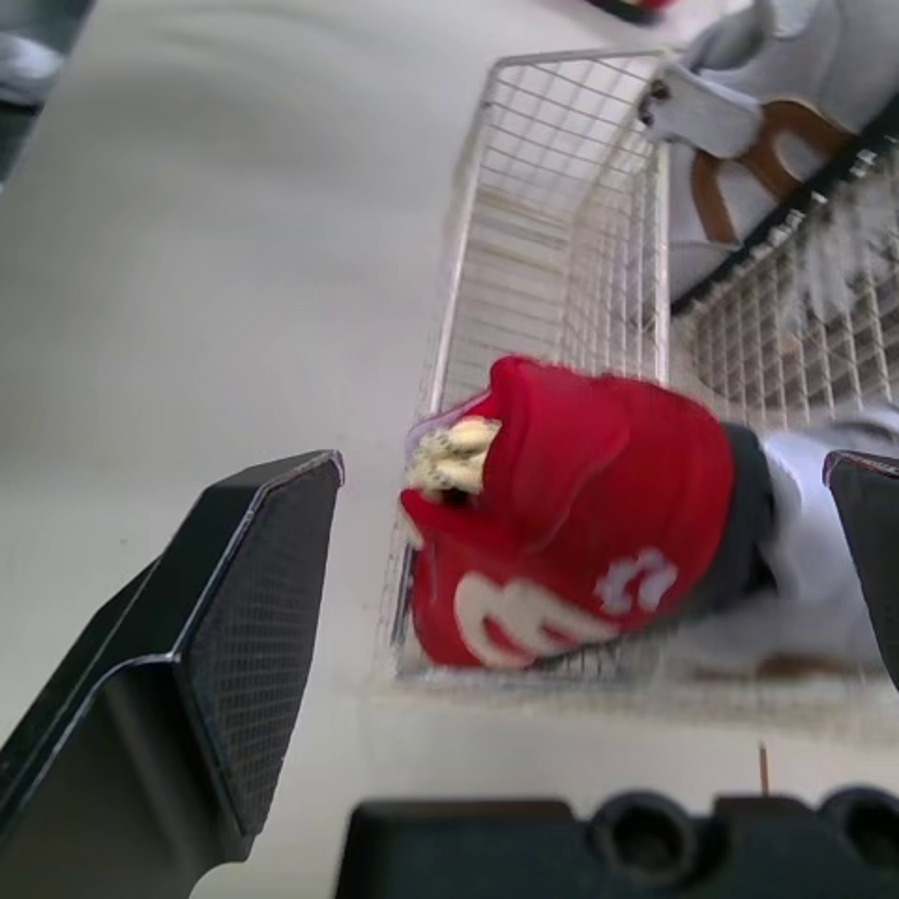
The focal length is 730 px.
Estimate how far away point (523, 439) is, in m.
0.14
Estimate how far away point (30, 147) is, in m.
0.31
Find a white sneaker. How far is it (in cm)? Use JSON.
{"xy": [0, 66], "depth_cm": 93.6}
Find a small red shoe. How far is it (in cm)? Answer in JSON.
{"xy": [587, 534], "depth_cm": 14.5}
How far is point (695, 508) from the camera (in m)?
0.15
